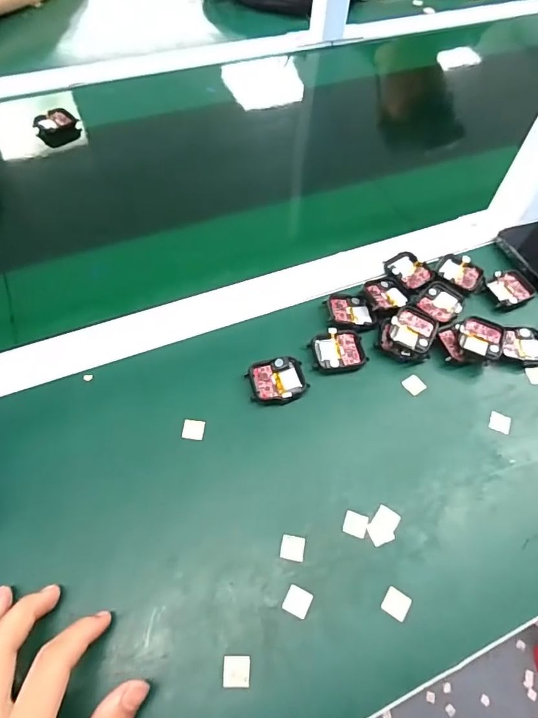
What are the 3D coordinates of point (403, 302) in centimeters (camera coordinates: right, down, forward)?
(12.4, -5.2, 43.7)

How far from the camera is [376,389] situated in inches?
15.68

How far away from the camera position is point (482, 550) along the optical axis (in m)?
0.334

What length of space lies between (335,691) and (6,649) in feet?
0.621

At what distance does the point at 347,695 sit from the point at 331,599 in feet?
0.168

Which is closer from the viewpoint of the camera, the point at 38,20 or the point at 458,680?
the point at 38,20

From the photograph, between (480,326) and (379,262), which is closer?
(480,326)

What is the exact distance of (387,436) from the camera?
1.239ft

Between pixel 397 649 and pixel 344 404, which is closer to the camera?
pixel 397 649

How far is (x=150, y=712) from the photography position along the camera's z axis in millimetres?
277

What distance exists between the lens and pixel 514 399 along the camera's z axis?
40.2cm

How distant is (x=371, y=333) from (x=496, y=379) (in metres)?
0.115

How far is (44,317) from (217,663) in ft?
1.046

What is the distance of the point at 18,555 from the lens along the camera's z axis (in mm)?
316

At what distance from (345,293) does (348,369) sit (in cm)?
8.1

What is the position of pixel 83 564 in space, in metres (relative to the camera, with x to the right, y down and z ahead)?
(-0.125, 0.138, 0.318)

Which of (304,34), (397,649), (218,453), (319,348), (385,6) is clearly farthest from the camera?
(385,6)

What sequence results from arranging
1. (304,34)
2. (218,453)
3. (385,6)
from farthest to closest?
(385,6) > (304,34) > (218,453)

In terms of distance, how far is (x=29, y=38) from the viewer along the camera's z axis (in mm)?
771

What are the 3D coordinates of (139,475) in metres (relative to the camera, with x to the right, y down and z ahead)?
(-0.096, 0.087, 0.351)

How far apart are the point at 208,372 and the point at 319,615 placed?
199 millimetres

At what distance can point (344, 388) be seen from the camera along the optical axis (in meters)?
0.396

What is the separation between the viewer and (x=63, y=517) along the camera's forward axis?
1.080 ft
